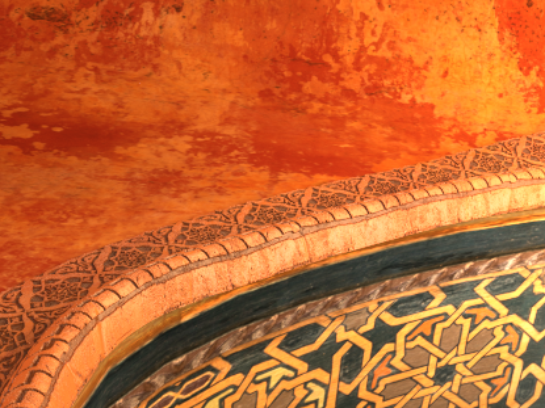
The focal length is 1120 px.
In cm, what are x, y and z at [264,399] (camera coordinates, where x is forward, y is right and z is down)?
(303, -1, 51)

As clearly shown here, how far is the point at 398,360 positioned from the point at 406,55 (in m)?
1.03

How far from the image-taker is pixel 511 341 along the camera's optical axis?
347 centimetres

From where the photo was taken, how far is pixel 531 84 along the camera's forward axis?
3665mm

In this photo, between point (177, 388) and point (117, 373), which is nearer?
point (117, 373)

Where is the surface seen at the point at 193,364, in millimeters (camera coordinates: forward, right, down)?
(2778, -170, 379)

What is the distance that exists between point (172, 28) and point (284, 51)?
0.34 meters

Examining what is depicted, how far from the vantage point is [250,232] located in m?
2.78

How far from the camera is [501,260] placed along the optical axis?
3.28 meters

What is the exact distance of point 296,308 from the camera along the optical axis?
2958 millimetres

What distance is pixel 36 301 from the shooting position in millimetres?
2582

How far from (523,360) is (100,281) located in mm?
1484

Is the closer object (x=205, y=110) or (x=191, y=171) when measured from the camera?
(x=191, y=171)

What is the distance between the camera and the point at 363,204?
294cm

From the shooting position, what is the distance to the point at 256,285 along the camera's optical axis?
9.27 ft

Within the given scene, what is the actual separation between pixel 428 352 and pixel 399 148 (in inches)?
24.9

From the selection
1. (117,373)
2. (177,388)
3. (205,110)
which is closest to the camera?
(117,373)

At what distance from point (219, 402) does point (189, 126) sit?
0.90m

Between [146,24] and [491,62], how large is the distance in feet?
3.52

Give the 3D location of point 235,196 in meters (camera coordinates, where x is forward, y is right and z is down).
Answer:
(3.11, -0.09, -0.02)

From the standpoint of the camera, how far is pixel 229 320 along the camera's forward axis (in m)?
2.81

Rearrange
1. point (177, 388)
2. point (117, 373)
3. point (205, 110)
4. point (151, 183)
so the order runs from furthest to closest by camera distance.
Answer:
1. point (205, 110)
2. point (151, 183)
3. point (177, 388)
4. point (117, 373)

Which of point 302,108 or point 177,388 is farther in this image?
point 302,108
